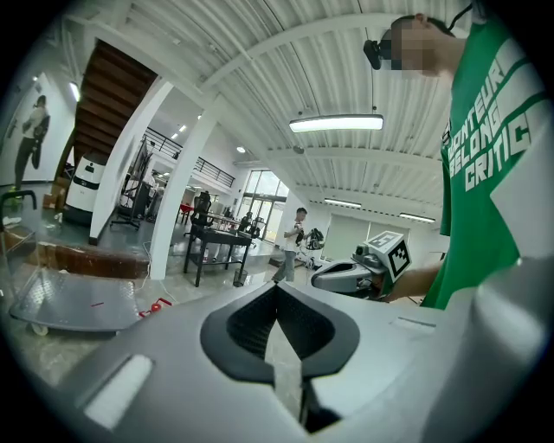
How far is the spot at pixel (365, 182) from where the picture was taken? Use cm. approximately 287.9 cm
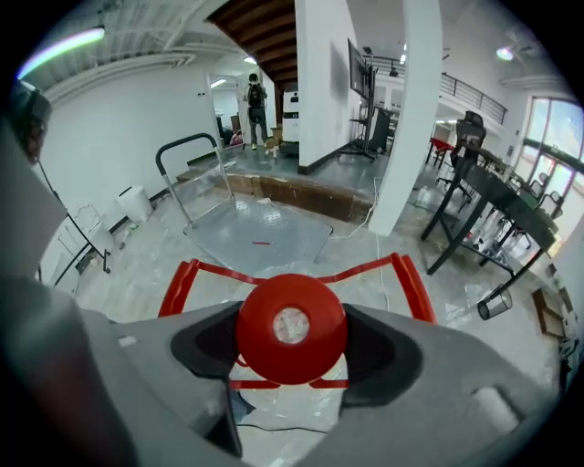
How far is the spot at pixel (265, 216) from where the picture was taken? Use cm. approximately 108.6 cm
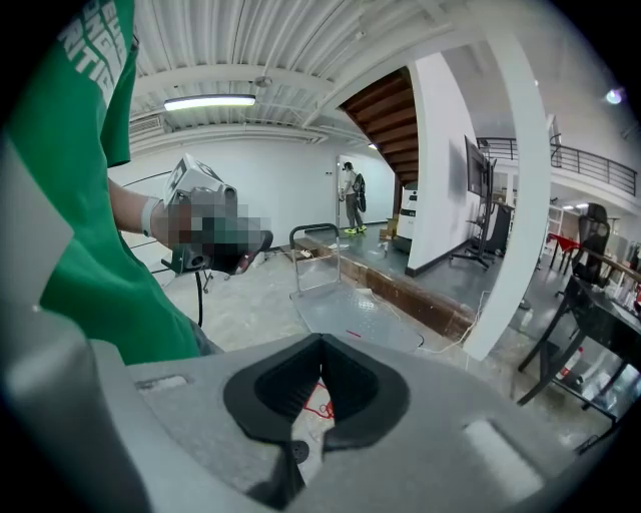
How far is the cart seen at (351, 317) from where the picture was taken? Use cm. approximately 117.3 cm
